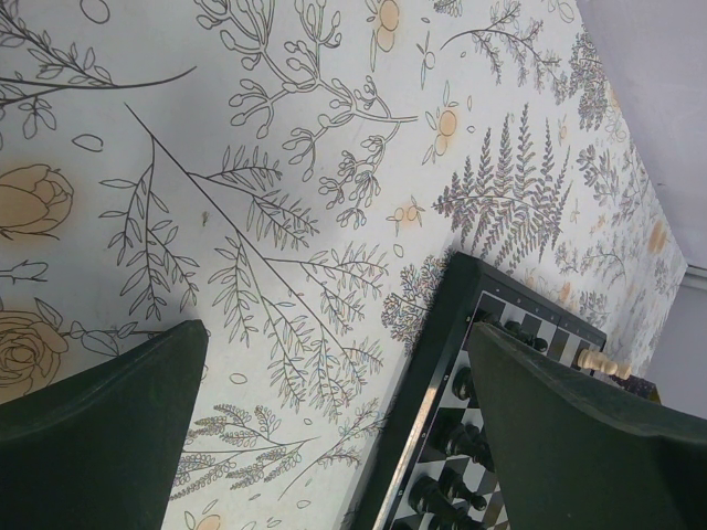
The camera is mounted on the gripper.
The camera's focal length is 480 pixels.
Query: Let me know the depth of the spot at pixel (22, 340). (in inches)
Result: about 4.6 in
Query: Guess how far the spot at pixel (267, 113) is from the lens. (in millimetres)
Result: about 148 mm
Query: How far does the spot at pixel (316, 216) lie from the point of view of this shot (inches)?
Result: about 6.8 in
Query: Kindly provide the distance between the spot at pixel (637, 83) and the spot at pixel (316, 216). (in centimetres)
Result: about 27.5 cm
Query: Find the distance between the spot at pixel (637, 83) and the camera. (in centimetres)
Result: about 32.3 cm
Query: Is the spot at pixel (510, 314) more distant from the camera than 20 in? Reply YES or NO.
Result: NO
